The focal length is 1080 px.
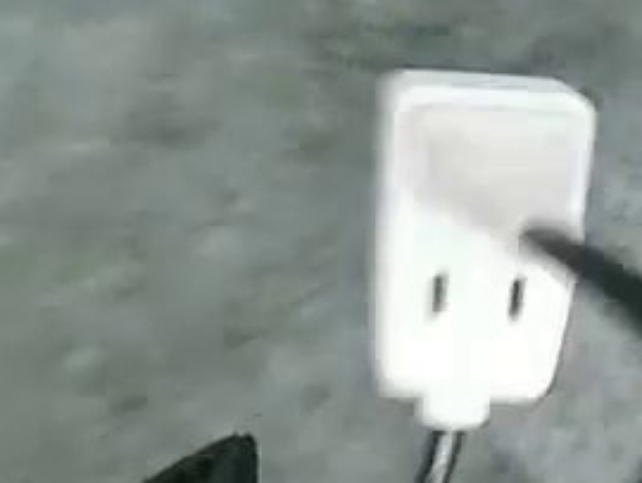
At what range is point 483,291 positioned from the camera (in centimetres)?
16.6

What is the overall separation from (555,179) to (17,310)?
0.297 ft

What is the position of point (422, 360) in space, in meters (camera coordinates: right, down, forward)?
(0.016, 0.019, 0.170)

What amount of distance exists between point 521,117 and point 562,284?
0.090ft

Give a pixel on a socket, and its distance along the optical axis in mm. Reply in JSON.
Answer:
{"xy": [479, 241], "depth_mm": 164}

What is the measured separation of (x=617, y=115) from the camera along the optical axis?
0.596 feet

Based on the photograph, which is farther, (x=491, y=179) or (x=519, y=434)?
(x=519, y=434)

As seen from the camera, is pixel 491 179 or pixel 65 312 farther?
pixel 65 312

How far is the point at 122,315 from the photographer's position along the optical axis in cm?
18.3

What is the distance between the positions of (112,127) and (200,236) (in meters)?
0.023

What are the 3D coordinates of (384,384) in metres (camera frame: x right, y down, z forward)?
(0.011, 0.025, 0.190)

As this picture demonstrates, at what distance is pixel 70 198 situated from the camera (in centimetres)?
17.7

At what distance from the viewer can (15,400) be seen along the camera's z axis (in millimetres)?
185

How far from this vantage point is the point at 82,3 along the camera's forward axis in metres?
0.169

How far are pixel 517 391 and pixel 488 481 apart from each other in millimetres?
31

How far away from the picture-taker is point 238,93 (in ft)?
0.574

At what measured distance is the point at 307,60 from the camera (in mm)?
175
